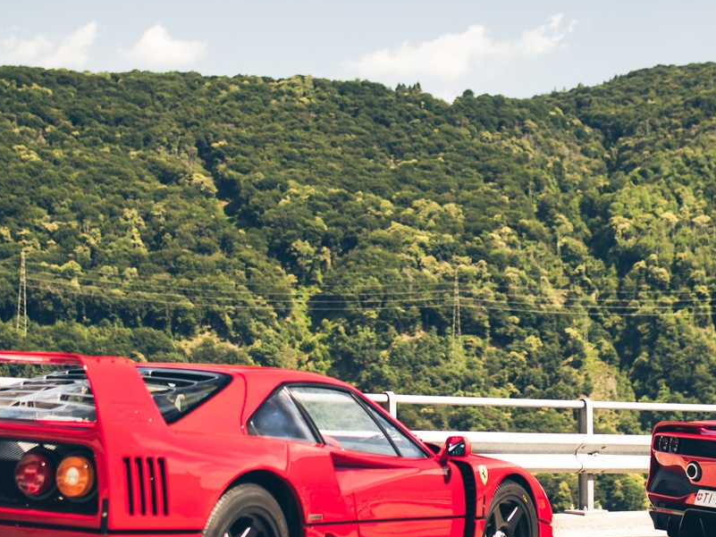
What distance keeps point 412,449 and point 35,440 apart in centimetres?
224

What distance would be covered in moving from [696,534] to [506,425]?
1595 inches

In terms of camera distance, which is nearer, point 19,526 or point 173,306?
point 19,526

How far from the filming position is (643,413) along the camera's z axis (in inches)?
2313

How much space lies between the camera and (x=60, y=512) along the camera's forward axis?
471 cm

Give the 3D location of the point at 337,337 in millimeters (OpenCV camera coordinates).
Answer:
(-1235, 4319, 78861)

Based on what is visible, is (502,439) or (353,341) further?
(353,341)

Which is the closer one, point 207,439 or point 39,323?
point 207,439

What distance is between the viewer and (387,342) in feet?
258

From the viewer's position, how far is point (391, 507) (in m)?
6.01

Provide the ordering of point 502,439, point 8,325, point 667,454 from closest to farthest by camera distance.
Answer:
point 667,454, point 502,439, point 8,325

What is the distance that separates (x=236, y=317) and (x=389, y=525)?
74171mm

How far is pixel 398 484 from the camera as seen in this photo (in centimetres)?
609

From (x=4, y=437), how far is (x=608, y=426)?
143ft

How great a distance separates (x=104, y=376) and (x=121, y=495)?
48cm

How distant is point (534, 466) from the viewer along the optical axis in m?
10.6

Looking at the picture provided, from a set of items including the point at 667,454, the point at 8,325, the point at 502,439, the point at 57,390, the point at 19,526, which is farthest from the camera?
the point at 8,325

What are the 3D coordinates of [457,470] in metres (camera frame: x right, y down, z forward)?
(0.52, 1.06, 6.57)

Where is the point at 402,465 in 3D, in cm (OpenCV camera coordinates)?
(22, 98, 620)

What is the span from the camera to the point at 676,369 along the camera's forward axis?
245 ft

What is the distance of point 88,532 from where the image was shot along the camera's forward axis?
4653 mm

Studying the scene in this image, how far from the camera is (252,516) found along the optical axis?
518 cm

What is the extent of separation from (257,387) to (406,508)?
108 cm
